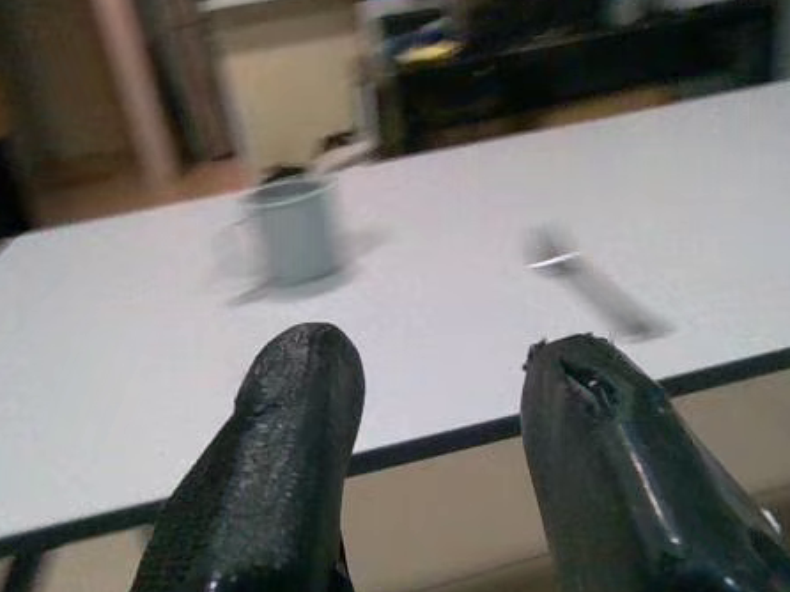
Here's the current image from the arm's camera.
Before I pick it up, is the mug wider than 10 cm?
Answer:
No.
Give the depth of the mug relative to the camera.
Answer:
59.1 cm.
